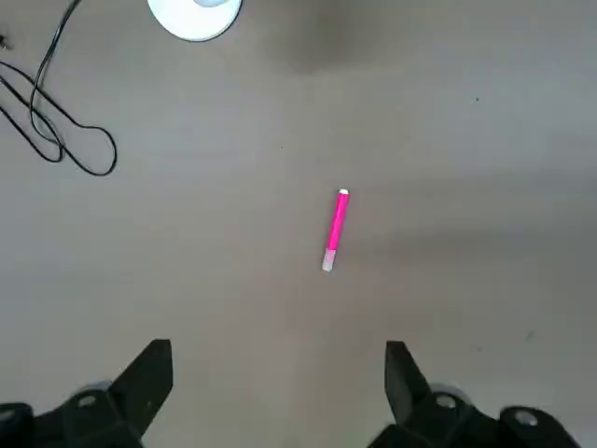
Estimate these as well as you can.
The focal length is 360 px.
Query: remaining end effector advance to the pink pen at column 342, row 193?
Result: About 0.411 metres.
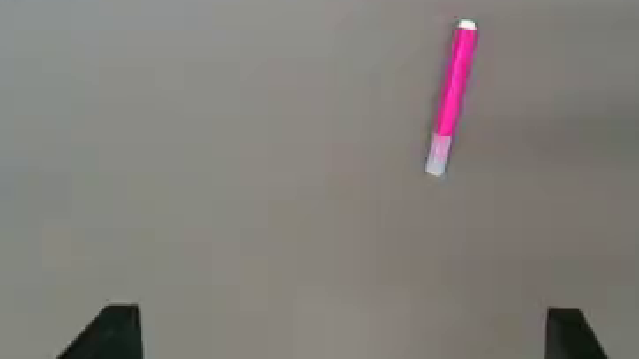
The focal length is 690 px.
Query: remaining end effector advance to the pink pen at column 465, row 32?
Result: About 0.411 metres.
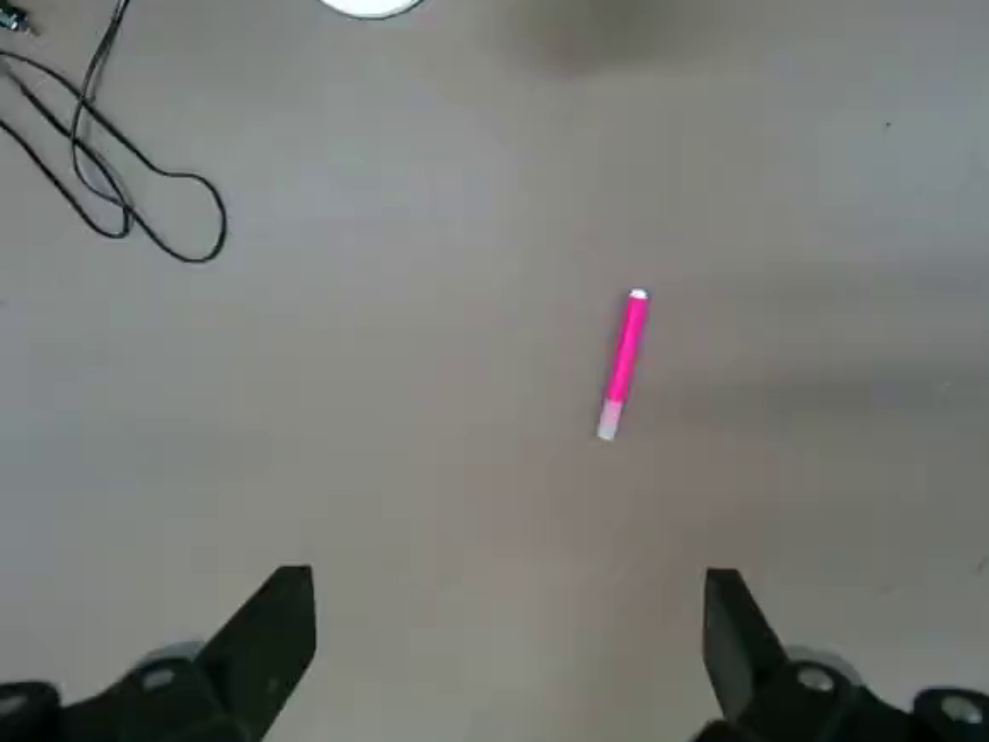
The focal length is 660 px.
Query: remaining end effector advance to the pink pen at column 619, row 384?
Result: About 0.412 metres.
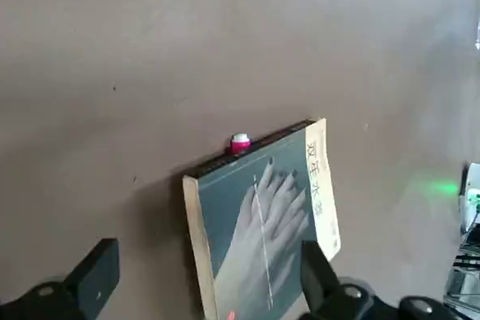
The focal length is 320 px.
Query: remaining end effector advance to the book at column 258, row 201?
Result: About 0.104 metres.
